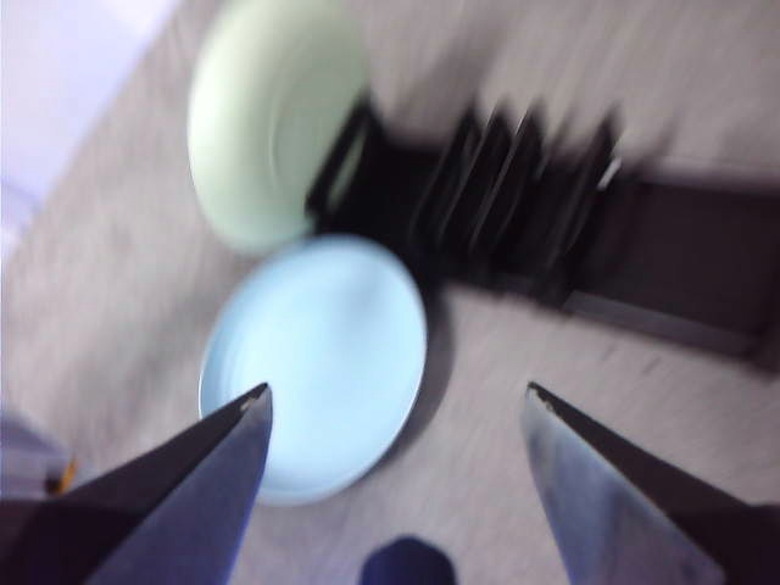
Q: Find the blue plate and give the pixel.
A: (318, 358)
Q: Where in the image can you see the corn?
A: not in the image
